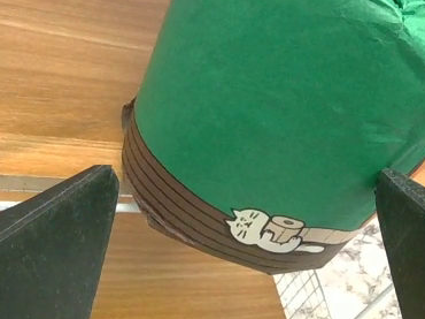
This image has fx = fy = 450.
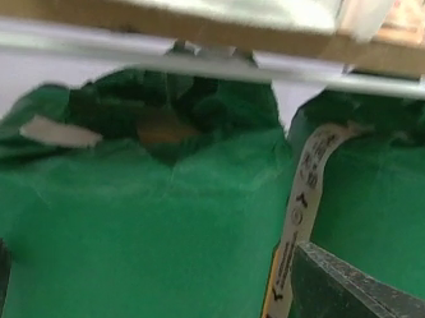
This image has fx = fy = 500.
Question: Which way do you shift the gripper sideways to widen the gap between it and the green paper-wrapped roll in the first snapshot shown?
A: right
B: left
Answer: B

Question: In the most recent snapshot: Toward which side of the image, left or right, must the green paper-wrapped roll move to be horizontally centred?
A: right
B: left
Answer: A

